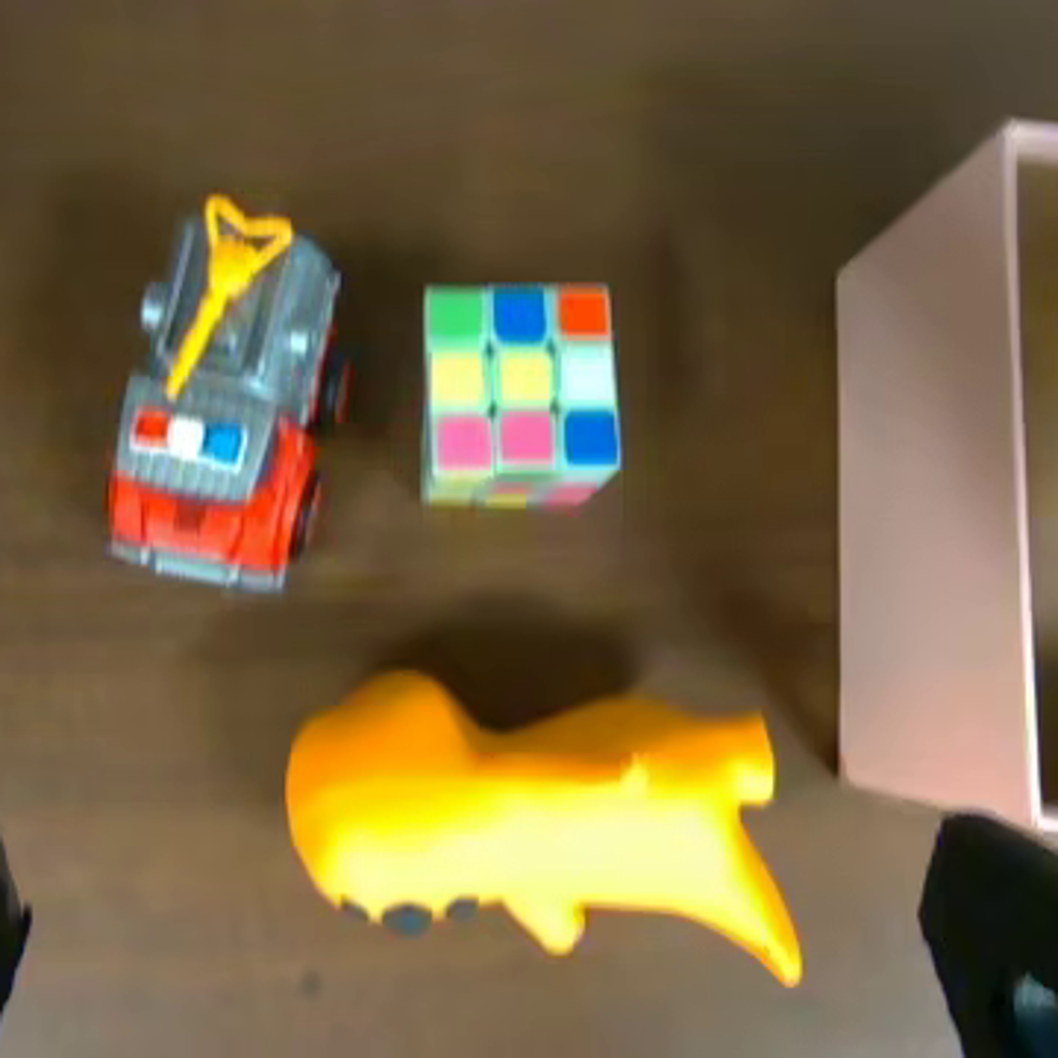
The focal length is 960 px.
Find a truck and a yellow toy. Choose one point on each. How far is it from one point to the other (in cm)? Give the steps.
Truck: at (233, 401), depth ≈ 26.2 cm
Yellow toy: at (559, 818), depth ≈ 25.8 cm
Gap in the image plane ≈ 14.4 cm
Depth gap = 26.2 − 25.8 = 0.4 cm
Distance = √(gap in the image plane² + depth gap²) = √(14.4² + 0.4²) = 14.4 cm
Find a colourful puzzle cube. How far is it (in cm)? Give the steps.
Location: (521, 442)
Opposite edges: (427, 396), (615, 396)
Size in the image = 615 − 427 = 188 px
True size ≈ 5.6 cm
Distance from the camera = focal length × true size / size in the image = 960 × 5.6 / 188 = 28.6 cm
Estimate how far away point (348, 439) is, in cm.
33.4
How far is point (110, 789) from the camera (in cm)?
30.8
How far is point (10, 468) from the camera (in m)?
0.322
